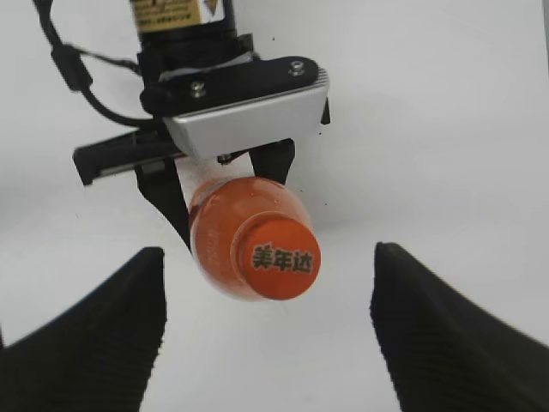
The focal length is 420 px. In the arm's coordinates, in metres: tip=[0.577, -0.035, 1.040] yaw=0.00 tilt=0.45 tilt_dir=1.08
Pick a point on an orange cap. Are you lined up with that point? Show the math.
Orange cap: pixel (279, 251)
Going straight down, the gripper lands at: (256, 263)
Gap right in the picture ≈ 0.007 m
Gap up in the picture ≈ 0.004 m
Picture right, in the arm's axes = (cos(yaw), sin(yaw)) = (cos(0.00), sin(0.00)) = (1.000, 0.000)
Picture up, in the arm's axes = (-sin(yaw), cos(yaw)) = (0.000, 1.000)
Move = gap right × picture right + gap up × picture up = 0.007 × (1.000, 0.000) + 0.004 × (0.000, 1.000) = (0.007, 0.004) m
Goal = tip + move = (0.577, -0.035) + (0.007, 0.004) = (0.584, -0.031) m
Distance to move = √(0.007² + 0.004²) = 0.008 m
Lined up (within 0.02 m)? 0.008 < 0.02, so yes
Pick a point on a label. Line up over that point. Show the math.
Label: pixel (155, 15)
Going straight down, the gripper lands at: (256, 263)
Gap right in the picture ≈ -0.033 m
Gap up in the picture ≈ 0.112 m
Picture right, in the arm's axes = (cos(yaw), sin(yaw)) = (cos(0.00), sin(0.00)) = (1.000, 0.000)
Picture up, in the arm's axes = (-sin(yaw), cos(yaw)) = (0.000, 1.000)
Move = gap right × picture right + gap up × picture up = -0.033 × (1.000, 0.000) + 0.112 × (0.000, 1.000) = (-0.033, 0.112) m
Goal = tip + move = (0.577, -0.035) + (-0.033, 0.112) = (0.544, 0.077) m
Distance to move = √((-0.033)² + 0.112²) = 0.117 m
Lined up before the move (within 0.02 m)? 0.117 ≥ 0.02, so no
